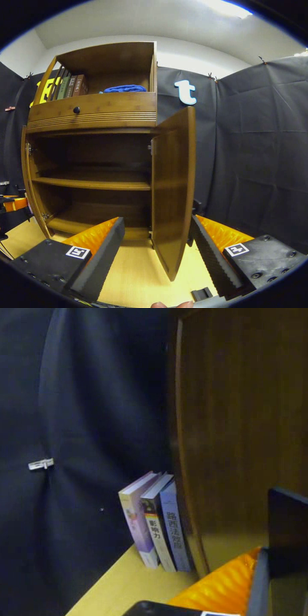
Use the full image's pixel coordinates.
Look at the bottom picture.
- Tell me the distance from the camera to the point at column 68, row 458.
A) 38.4 in
B) 119.0 in
C) 21.8 in
D) 67.6 in
- A
- Work out how far the point at column 159, row 412 is from the point at column 202, row 435.
A) 21.1 in
B) 10.3 in
C) 5.0 in
- A
- Is the point at column 107, row 582 in excess of 50 in from the lens?
A) No
B) Yes
- A
- Estimate how far from the lens the point at column 202, row 435 is.
A) 3.5 in
B) 6.3 in
C) 2.0 in
D) 11.2 in
- D
- Give the depth of the point at column 96, row 351 relative to the camera.
A) 267.9 in
B) 132.4 in
C) 65.4 in
D) 32.3 in
- D
- Which one is deeper in the image, the point at column 159, row 412 or the point at column 167, row 597?
A) the point at column 167, row 597
B) the point at column 159, row 412
- B
- Say how far the point at column 107, row 582 is from the point at column 167, row 597.
A) 3.1 in
B) 6.3 in
- B
